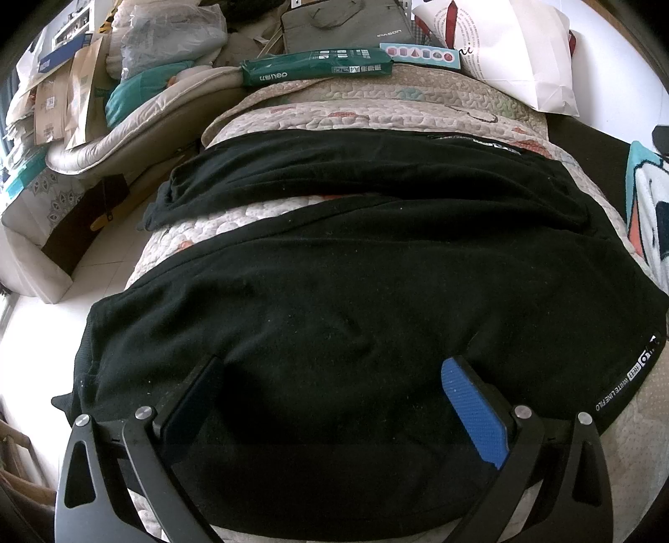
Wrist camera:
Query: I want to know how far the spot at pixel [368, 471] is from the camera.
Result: roughly 7.7cm
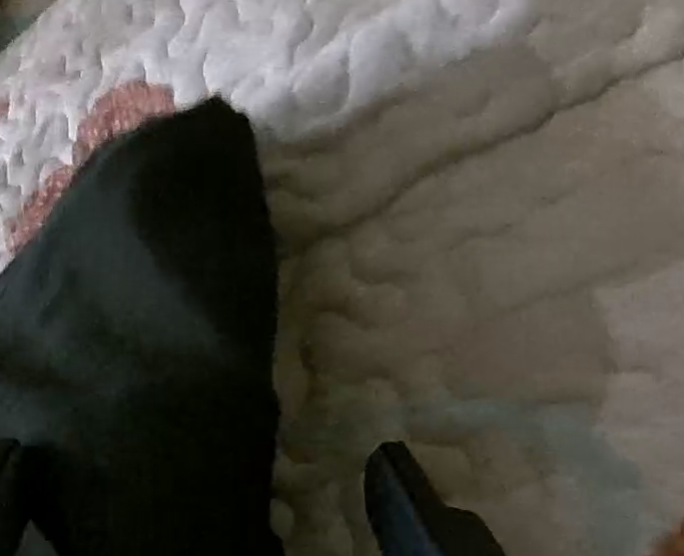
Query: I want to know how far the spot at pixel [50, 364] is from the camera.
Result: roughly 12.3cm
